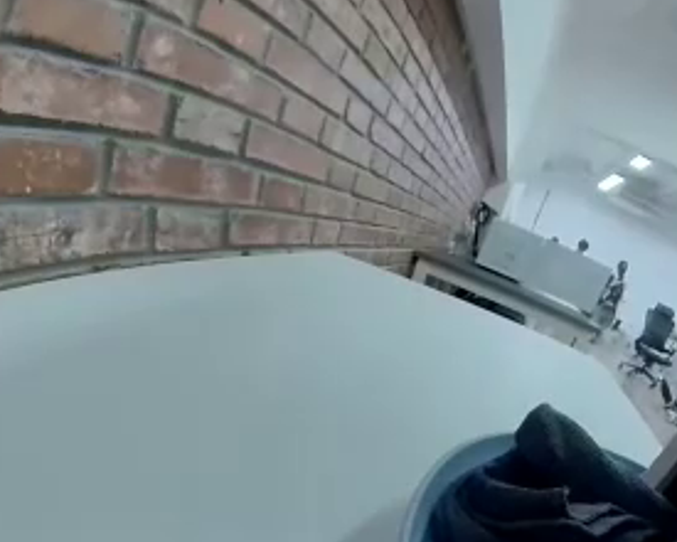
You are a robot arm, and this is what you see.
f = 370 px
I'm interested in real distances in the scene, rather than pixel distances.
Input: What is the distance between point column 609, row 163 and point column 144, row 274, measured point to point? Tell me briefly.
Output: Estimated: 4.38 meters.
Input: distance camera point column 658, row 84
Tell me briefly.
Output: Close to 2.37 meters.
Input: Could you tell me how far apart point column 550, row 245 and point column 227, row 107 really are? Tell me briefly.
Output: About 1.62 meters apart.
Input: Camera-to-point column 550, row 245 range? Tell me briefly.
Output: Close to 1.64 meters.
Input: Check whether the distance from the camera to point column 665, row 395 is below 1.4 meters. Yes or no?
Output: no
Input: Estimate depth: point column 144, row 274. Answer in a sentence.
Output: The depth is 0.39 meters.
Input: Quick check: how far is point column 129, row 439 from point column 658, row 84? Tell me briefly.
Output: approx 3.75 meters
